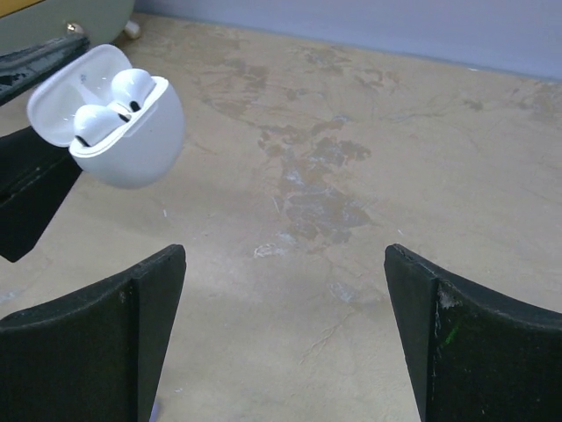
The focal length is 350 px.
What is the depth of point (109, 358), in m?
0.087
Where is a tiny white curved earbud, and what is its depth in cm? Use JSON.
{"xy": [132, 83], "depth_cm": 12.9}
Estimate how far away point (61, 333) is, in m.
0.069
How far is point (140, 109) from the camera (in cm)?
12.9
